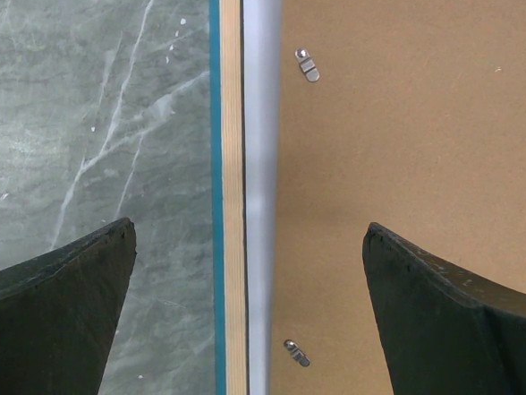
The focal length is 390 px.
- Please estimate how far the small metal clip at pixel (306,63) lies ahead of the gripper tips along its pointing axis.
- Approx. 5.2in
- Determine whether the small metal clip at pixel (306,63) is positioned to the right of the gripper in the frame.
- Yes
